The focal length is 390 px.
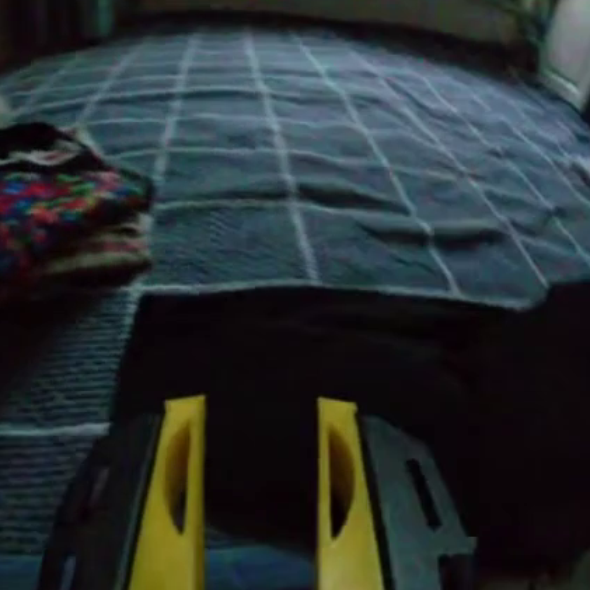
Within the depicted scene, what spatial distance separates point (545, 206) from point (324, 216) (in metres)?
0.616

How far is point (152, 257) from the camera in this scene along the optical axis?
50.0 centimetres

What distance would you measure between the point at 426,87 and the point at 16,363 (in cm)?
151.8

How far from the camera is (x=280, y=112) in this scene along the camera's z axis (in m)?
0.895

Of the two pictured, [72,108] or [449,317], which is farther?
[72,108]

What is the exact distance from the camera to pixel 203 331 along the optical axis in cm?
41.6

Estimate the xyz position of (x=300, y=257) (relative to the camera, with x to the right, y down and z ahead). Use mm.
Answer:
(8, -51, 529)

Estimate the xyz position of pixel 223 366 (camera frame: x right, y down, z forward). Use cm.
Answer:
(-7.2, 7.0, 38.8)

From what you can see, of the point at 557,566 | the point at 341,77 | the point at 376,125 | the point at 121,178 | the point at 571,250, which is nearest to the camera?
the point at 557,566

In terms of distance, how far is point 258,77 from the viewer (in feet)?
3.585

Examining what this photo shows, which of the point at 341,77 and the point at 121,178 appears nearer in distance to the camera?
the point at 121,178

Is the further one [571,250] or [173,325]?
[571,250]

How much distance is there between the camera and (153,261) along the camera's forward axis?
0.494 m

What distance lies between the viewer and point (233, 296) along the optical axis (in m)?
0.459

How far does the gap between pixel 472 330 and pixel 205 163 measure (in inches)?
19.92

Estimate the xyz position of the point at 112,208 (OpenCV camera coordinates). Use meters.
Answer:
(-0.213, -0.113, 0.448)

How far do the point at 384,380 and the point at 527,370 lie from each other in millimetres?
212

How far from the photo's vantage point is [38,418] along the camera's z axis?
1.034 feet

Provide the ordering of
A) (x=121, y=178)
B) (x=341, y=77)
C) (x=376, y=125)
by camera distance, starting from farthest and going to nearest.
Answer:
(x=341, y=77) → (x=376, y=125) → (x=121, y=178)

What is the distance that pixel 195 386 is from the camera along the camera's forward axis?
0.366 m

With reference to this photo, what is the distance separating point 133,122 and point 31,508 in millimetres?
792

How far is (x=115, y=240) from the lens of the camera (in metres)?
0.455

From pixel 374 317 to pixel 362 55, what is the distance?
1505 millimetres
